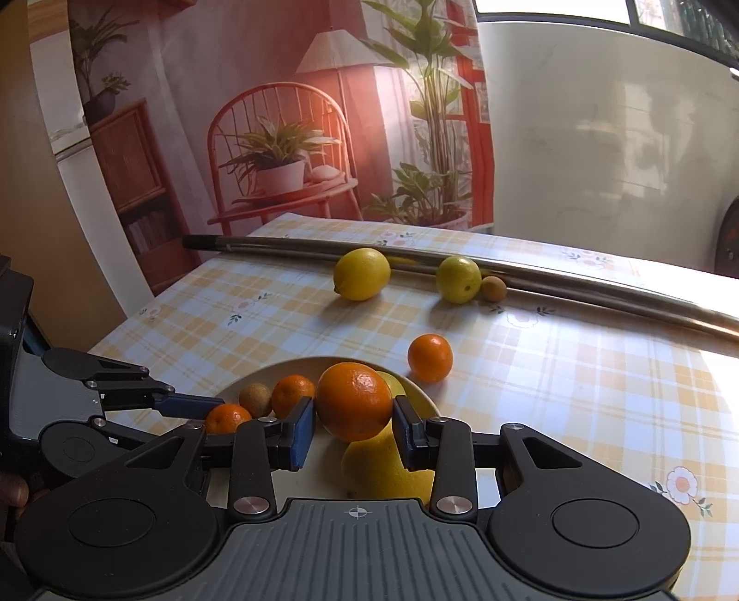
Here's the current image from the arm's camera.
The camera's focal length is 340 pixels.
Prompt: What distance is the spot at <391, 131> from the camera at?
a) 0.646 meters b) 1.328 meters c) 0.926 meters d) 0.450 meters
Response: c

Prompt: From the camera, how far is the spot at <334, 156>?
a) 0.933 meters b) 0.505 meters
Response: a

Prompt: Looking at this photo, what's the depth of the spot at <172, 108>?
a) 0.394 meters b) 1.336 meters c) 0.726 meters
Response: c

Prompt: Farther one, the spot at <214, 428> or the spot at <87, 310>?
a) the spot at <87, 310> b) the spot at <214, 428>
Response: a

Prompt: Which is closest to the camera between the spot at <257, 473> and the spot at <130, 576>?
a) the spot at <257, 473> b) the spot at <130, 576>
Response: b

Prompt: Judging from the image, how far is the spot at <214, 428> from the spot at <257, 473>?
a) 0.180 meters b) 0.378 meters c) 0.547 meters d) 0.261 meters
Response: a

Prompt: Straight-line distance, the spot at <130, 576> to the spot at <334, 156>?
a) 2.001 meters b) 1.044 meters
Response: b

